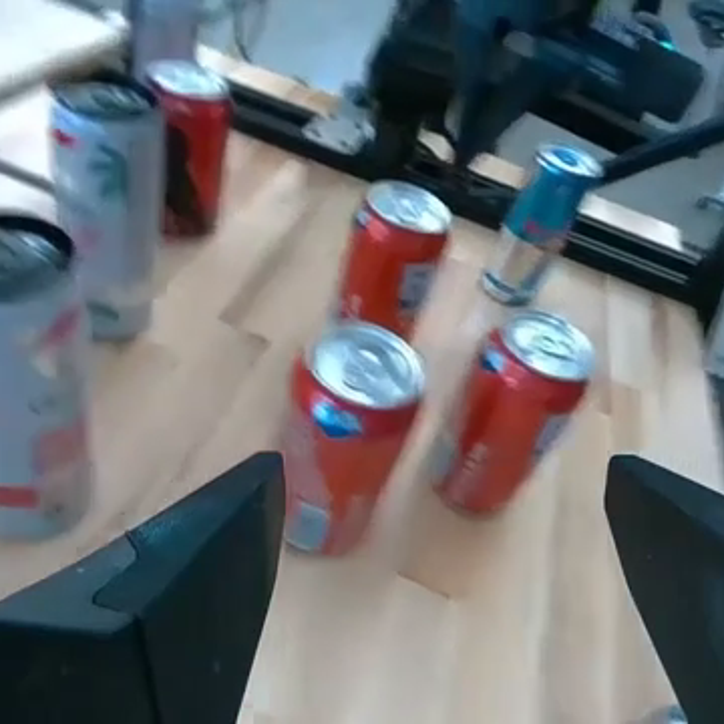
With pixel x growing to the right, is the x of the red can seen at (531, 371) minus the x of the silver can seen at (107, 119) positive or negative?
positive

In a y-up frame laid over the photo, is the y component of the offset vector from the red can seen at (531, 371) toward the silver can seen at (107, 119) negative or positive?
positive

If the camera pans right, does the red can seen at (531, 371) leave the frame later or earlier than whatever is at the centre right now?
later

